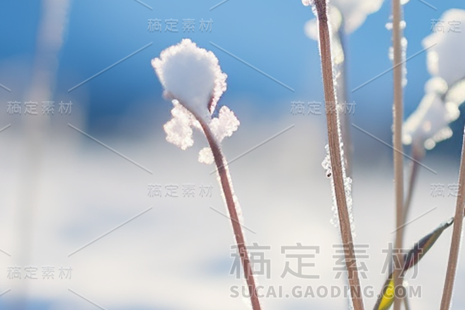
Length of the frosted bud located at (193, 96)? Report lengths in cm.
around 2.1 cm

